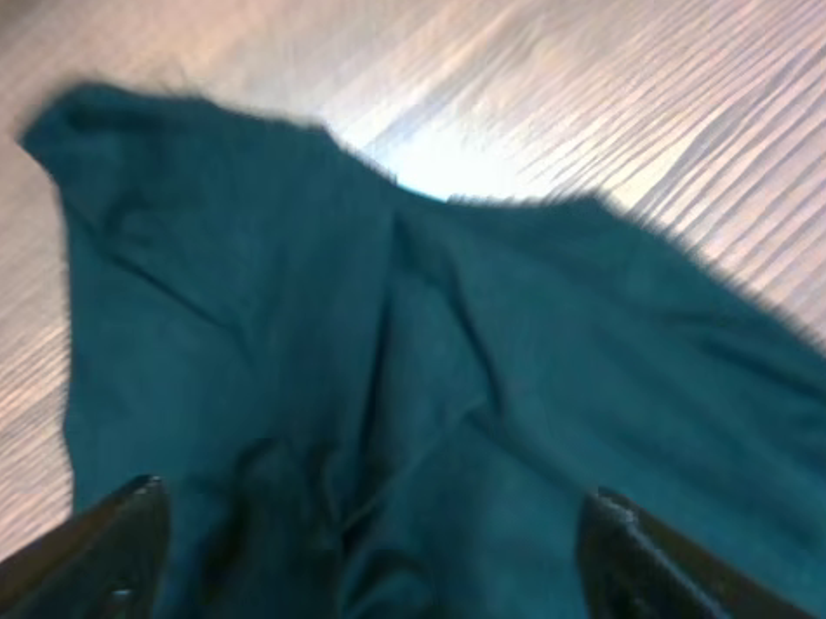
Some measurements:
Measured left/right from the fingertips, the dark cloth at [385, 364] sits 0.4 centimetres to the right.
The forward offset of the dark cloth at [385, 364] from the gripper's fingertips along the tool axis is 15.2 centimetres.
